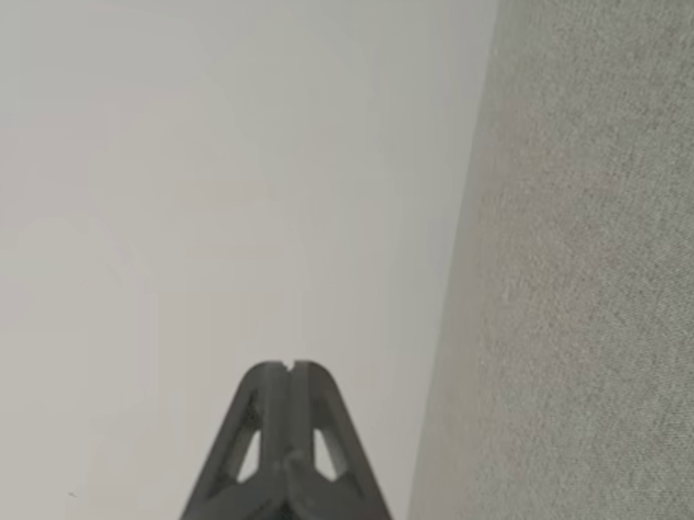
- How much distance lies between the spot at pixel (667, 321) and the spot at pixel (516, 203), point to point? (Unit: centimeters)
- 11.5 cm
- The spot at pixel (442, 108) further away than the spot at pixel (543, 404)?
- yes
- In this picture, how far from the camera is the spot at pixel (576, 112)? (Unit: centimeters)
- 27.3 cm
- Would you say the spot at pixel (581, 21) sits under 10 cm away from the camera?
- no
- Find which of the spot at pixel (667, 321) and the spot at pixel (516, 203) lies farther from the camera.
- the spot at pixel (516, 203)
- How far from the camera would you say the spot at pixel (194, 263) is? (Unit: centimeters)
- 61.6 cm
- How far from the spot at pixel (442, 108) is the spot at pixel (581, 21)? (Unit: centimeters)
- 37.6 cm
